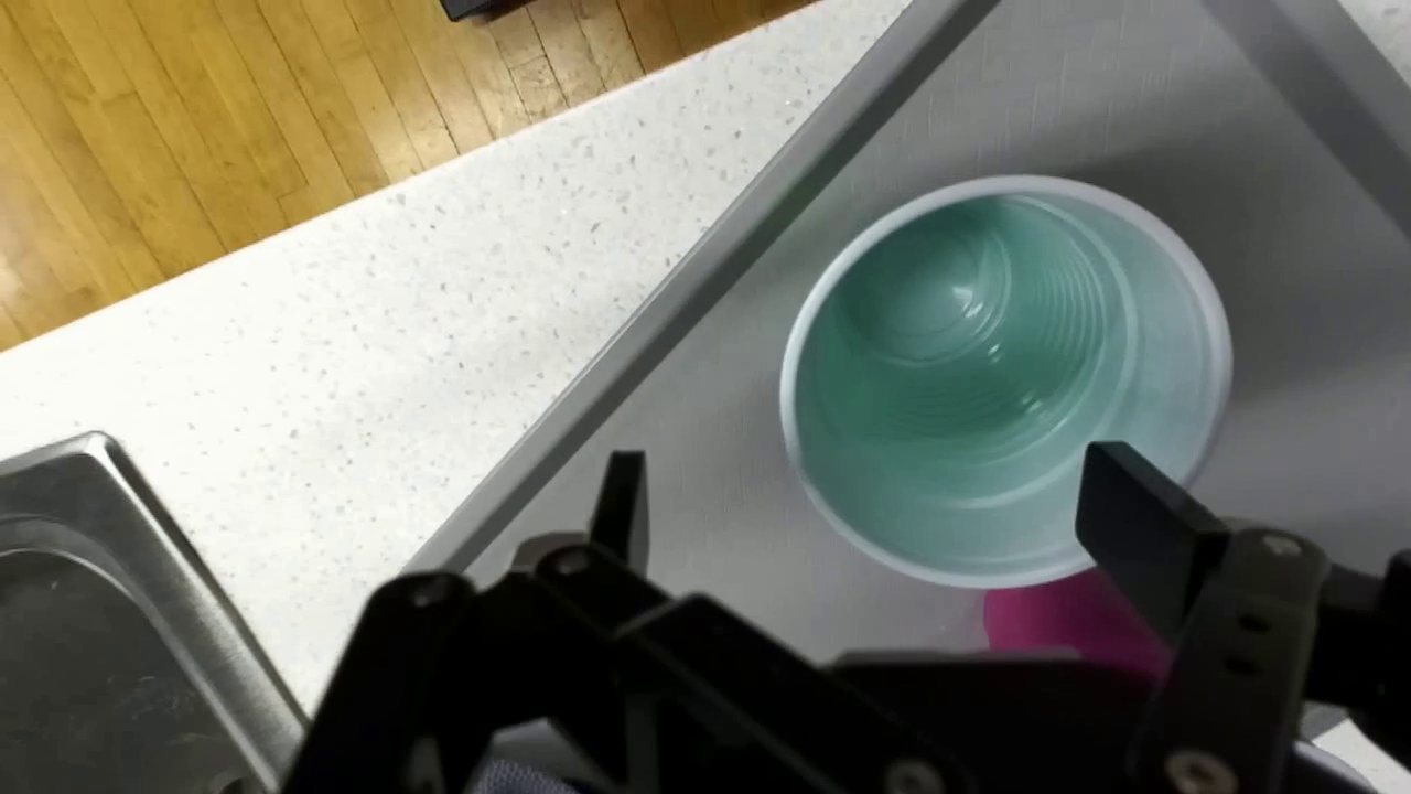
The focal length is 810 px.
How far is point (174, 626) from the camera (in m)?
0.371
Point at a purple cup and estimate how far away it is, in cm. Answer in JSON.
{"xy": [1046, 612], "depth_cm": 28.0}
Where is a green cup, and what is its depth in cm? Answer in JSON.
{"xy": [969, 363], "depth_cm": 28.4}
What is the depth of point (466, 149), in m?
1.132
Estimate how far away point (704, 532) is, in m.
0.327
